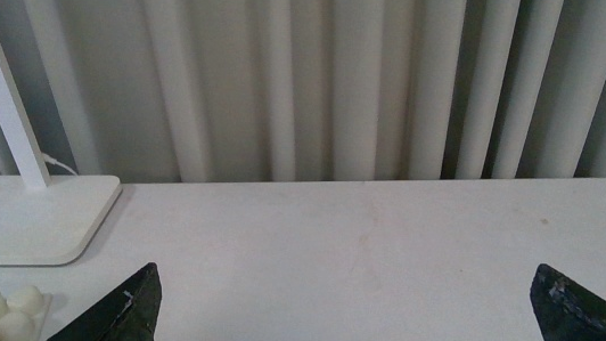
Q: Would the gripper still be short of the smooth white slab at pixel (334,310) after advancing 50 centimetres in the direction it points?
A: No.
